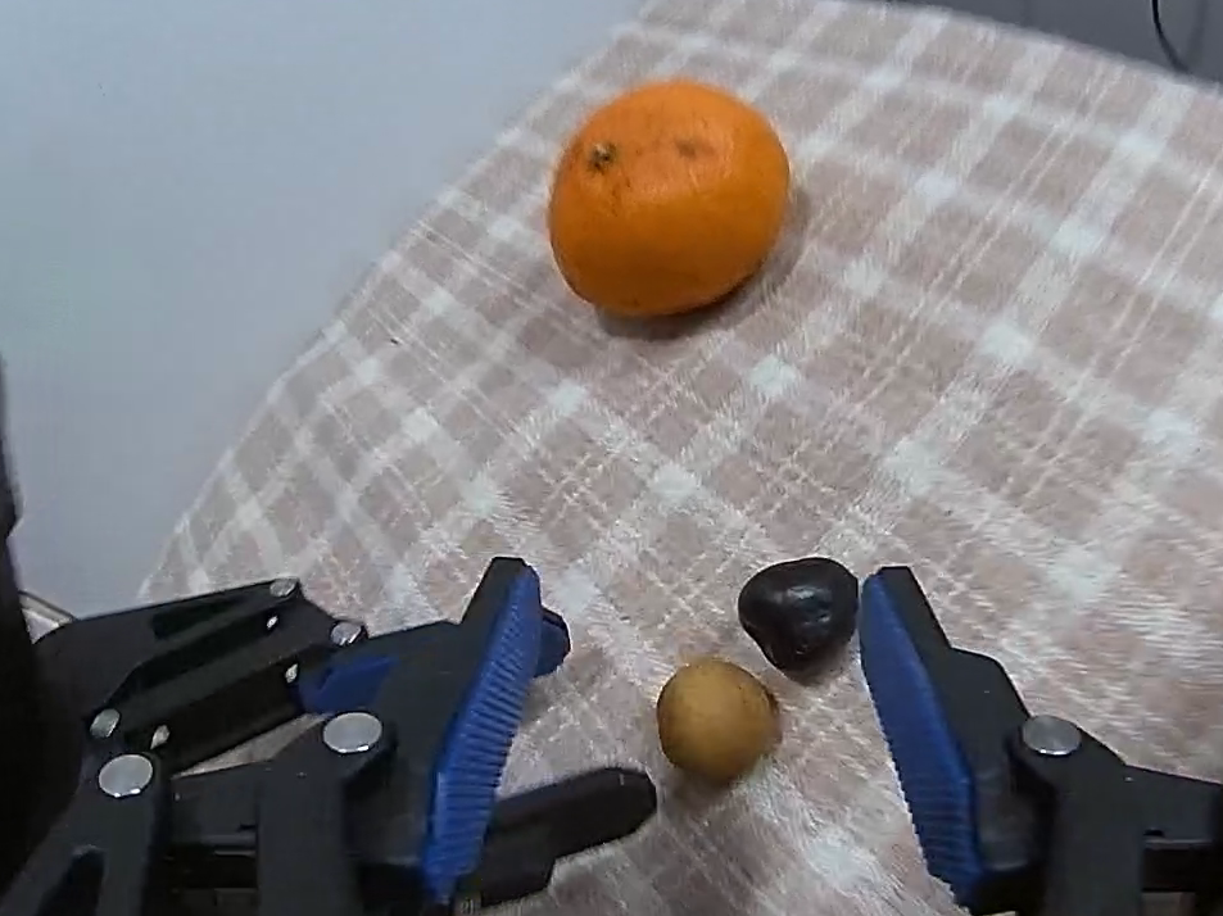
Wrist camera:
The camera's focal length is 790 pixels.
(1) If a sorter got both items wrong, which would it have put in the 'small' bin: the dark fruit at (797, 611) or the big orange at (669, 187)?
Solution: the big orange
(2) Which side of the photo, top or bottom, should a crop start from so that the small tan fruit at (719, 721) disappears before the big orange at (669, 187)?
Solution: bottom
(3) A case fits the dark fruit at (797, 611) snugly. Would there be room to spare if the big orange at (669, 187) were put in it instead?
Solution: no
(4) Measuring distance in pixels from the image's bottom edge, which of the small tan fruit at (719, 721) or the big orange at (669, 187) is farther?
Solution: the big orange
